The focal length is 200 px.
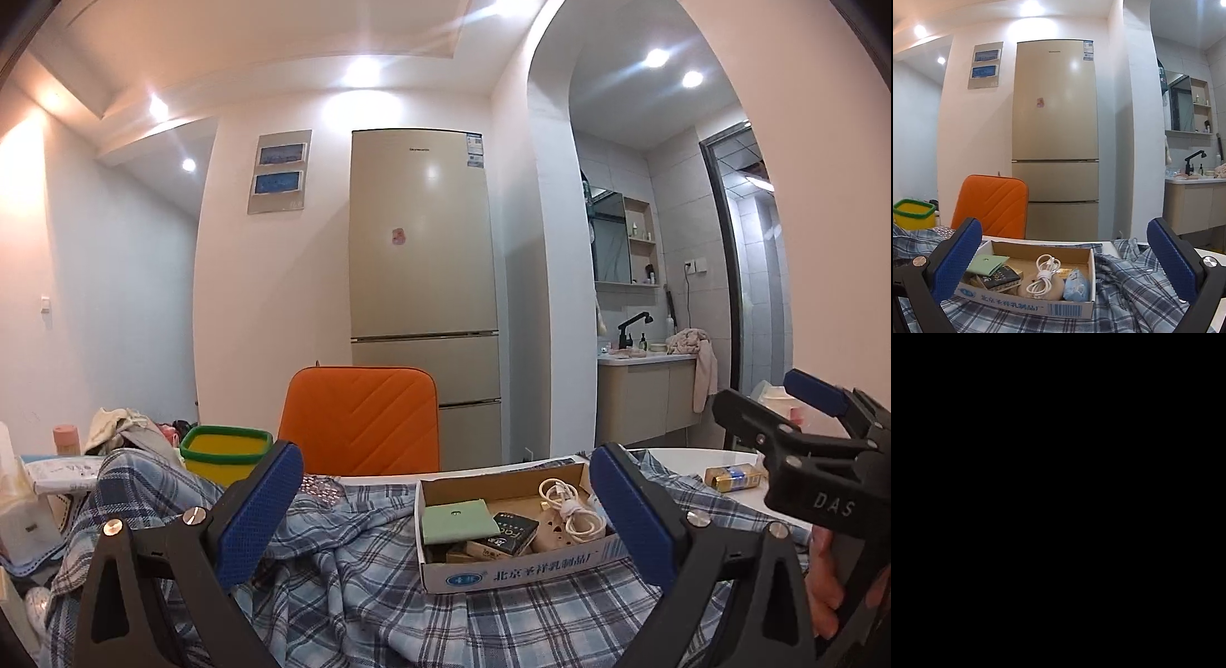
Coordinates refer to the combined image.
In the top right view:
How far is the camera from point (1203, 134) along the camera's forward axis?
1.593 metres

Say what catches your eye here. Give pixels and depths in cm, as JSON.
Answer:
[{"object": "open cardboard box", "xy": [1032, 301], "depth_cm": 23.7}]

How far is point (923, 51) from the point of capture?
188.3 cm

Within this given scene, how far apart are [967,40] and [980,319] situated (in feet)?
7.571

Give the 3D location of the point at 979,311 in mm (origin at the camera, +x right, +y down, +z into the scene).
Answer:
(-127, 230, 235)

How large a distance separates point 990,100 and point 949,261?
1.826m

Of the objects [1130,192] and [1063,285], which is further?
[1130,192]

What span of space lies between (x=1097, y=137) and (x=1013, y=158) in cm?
51.3

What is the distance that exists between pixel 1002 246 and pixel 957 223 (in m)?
0.401

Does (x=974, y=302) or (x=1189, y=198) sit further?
(x=1189, y=198)

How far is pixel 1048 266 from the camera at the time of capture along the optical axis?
1.048ft

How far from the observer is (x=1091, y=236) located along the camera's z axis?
1180mm

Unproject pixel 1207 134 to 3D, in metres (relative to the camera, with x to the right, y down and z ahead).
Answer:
(1.486, -0.314, 1.593)

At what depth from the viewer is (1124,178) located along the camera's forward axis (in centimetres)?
145.0

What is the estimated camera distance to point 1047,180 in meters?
1.176

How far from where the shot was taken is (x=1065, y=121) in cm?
116.8

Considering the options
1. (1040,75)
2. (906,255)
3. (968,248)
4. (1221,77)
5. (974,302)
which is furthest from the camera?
(1221,77)

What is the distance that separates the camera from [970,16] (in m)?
1.519
